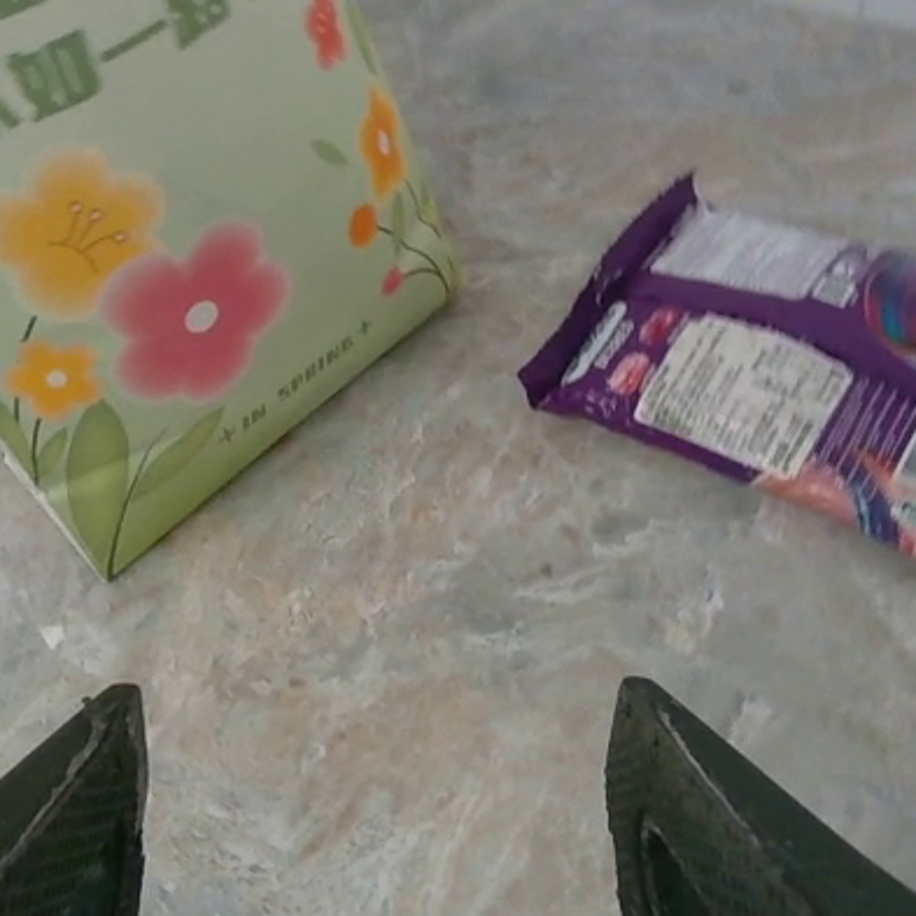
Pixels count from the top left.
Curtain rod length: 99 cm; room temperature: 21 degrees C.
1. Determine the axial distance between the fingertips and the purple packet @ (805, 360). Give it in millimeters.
The gripper's remaining advance to be level with the purple packet @ (805, 360) is 219 mm.
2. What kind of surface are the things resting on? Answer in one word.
Countertop
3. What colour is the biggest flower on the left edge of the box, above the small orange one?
It is yellow-orange.
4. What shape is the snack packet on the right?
It is roughly rectangular.
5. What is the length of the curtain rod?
The curtain rod is 99 cm long.
